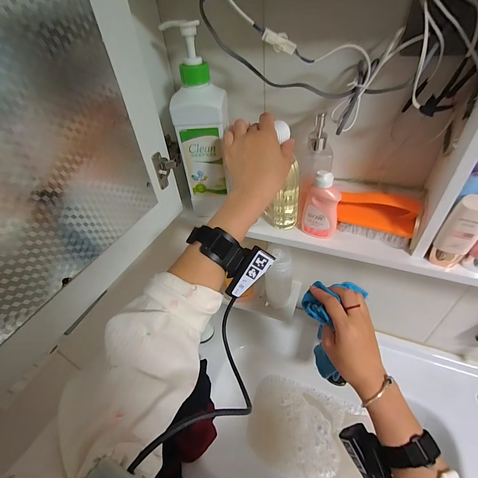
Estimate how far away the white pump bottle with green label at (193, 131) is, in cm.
43.5
